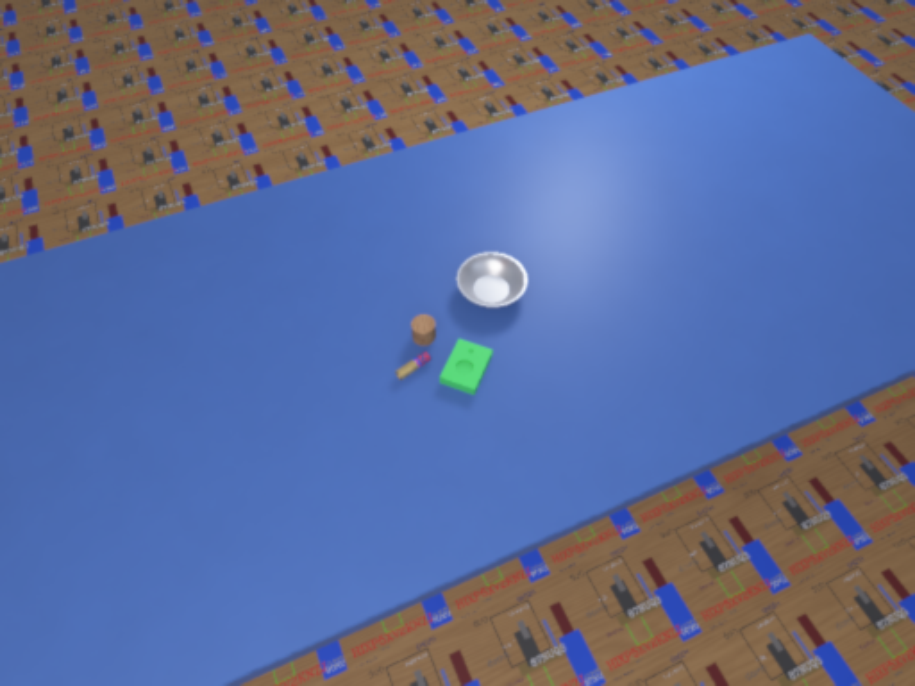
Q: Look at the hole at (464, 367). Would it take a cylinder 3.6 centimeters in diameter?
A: No
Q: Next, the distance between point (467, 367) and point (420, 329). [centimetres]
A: 7.9 centimeters
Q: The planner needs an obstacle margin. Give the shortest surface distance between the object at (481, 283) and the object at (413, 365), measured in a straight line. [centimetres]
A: 9.5 centimeters
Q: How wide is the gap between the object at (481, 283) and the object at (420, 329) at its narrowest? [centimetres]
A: 5.9 centimeters
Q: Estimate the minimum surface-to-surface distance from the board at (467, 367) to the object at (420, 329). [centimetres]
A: 3.3 centimeters
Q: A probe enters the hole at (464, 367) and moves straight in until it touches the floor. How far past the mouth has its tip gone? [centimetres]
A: 0.5 centimeters
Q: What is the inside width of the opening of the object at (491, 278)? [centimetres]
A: 9.2 centimeters
